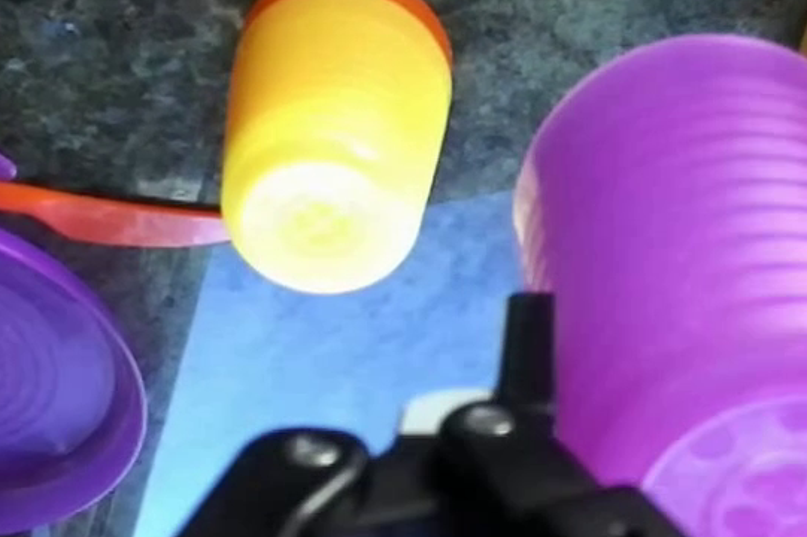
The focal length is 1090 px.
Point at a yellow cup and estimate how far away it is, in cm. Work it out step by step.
Pixel: (339, 75)
Endpoints: (228, 109), (439, 151)
Apparent span = √((439 − 228)² + (151 − 109)²) = 215 px
Physical span ≈ 6.6 cm
Distance from the camera = focal length × physical span ÷ apparent span = 1090 × 6.6 ÷ 215 = 33.5 cm
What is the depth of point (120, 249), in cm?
44.3
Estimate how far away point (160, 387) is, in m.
0.491
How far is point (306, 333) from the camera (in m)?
0.479
